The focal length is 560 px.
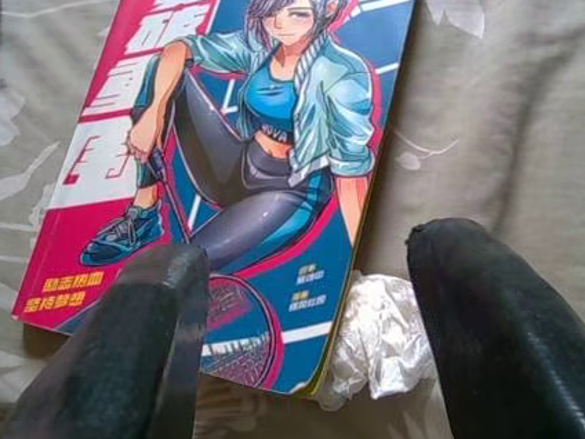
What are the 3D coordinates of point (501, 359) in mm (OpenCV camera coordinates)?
(26, 17, 66)

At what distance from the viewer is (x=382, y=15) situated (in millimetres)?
204

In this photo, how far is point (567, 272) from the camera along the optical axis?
18.1cm

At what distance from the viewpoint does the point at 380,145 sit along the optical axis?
0.623ft

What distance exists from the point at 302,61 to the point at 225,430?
0.454 ft

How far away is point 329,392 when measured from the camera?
178 millimetres

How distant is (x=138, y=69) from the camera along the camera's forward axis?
0.722 feet

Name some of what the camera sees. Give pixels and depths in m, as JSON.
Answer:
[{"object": "small white wad", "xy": [381, 334], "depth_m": 0.170}, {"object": "comic book", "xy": [240, 138], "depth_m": 0.203}]

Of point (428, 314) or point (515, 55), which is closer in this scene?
point (428, 314)

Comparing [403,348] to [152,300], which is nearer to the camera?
[152,300]

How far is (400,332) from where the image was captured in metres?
0.17

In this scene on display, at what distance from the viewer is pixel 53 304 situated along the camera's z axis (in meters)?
0.20

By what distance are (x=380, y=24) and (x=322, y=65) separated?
1.06 inches

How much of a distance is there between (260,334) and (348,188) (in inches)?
2.25

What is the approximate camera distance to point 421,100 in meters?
0.20

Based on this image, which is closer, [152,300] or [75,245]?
[152,300]

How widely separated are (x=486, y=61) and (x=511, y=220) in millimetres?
60

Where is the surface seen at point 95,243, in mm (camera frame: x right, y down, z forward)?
(-74, 9, 206)
